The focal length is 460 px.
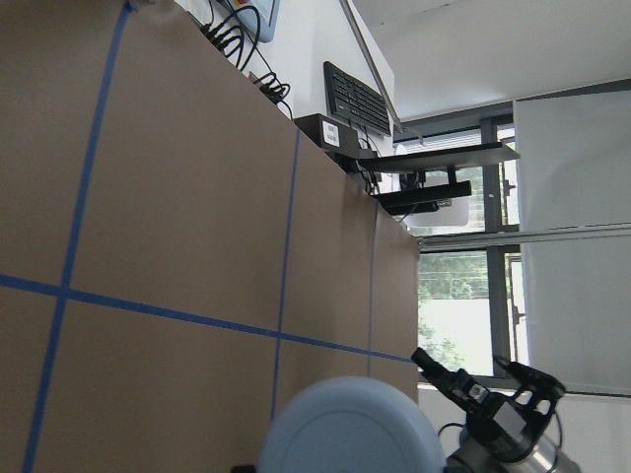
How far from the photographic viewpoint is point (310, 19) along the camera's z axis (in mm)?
1184

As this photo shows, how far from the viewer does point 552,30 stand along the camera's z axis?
2284 millimetres

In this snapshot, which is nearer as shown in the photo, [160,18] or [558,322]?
[160,18]

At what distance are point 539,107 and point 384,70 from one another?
5.175 feet

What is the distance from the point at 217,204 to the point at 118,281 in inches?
7.86

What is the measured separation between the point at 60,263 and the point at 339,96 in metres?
0.965

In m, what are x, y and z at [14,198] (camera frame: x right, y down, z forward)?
(-0.279, -0.037, 0.422)

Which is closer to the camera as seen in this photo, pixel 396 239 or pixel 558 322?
pixel 396 239

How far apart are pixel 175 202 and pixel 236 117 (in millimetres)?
197

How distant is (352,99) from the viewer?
4.390ft

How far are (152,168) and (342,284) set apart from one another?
0.552m

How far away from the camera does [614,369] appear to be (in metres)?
2.266

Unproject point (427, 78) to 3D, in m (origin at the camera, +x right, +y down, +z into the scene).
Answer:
(0.659, -0.945, 2.698)

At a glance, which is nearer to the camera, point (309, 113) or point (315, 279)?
point (315, 279)

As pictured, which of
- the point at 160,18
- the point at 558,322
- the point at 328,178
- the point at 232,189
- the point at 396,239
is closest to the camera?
the point at 160,18

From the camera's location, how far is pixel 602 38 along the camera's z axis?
2336 millimetres

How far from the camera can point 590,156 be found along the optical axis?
103.50 inches

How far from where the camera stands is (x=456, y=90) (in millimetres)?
2794

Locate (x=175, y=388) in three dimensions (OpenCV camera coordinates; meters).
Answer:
(-0.177, 0.189, 0.575)

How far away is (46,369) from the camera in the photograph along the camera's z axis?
43.8 centimetres

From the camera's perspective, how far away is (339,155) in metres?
1.158

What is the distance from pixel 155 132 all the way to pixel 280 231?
0.982 ft

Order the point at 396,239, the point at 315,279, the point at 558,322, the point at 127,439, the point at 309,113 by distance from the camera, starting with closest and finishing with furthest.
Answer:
the point at 127,439
the point at 315,279
the point at 309,113
the point at 396,239
the point at 558,322
